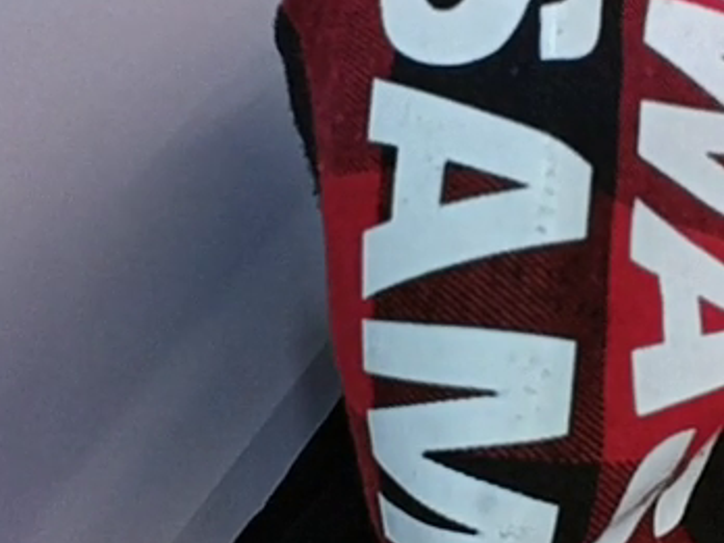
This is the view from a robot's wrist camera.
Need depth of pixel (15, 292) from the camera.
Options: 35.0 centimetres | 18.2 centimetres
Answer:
18.2 centimetres
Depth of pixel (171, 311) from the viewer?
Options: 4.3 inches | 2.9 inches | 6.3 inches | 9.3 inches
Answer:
9.3 inches
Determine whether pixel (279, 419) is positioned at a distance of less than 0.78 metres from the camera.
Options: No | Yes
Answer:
Yes
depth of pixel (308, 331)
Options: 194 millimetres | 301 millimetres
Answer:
301 millimetres
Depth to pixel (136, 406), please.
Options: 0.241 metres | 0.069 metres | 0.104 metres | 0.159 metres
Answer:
0.241 metres
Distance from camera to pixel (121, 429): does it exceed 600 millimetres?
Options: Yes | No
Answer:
No
